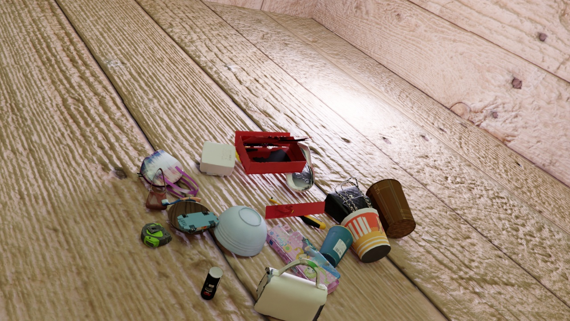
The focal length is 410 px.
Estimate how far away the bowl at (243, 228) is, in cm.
108.7
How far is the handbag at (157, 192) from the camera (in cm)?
110.8
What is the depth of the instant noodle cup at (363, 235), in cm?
122.0
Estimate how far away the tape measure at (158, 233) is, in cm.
99.9
